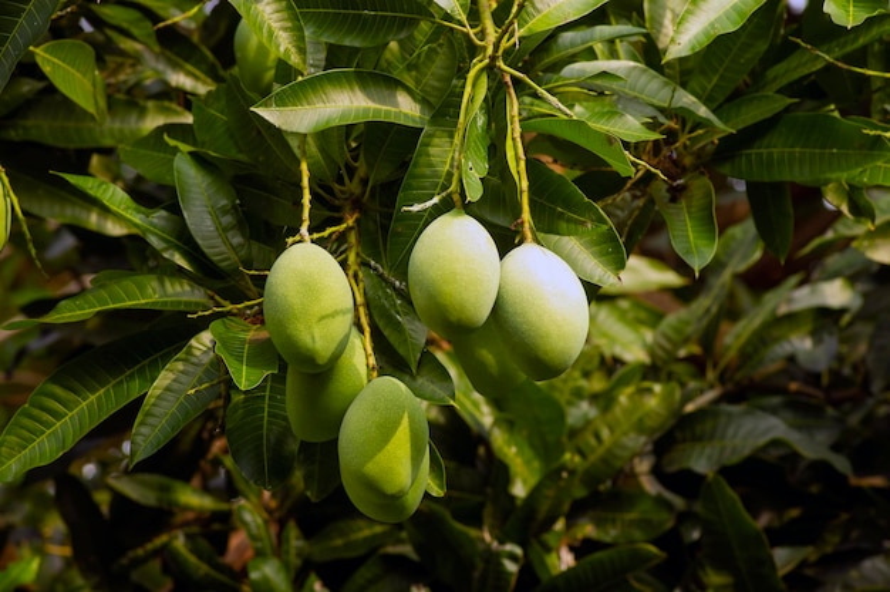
What would a ruler say the unripe mango fruit at (384,450) is, lengthwise (cm)?
=> 10.1cm.
How far does the elongated leaf at (127,298) sit from the unripe mango fruit at (384,450) (cm)?
=> 25.3cm.
The unripe mango fruit at (384,450) less wide than 10cm? True or false?
=> True.
